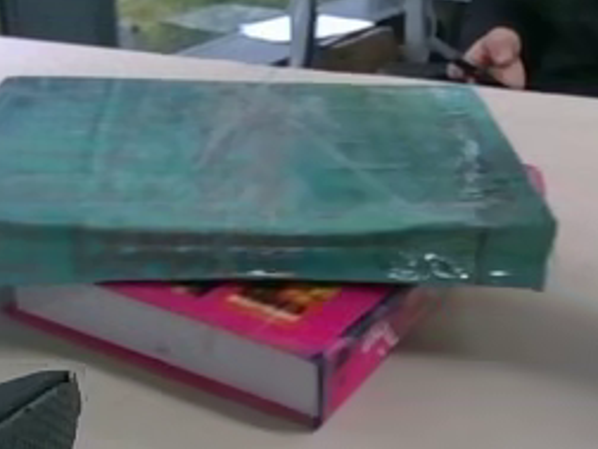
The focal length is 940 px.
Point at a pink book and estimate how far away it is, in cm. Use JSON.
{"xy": [283, 348], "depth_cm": 30.6}
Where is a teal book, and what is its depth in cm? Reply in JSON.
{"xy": [79, 181], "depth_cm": 35.1}
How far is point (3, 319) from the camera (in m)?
0.372
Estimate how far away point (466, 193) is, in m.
0.351
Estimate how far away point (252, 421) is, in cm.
31.6
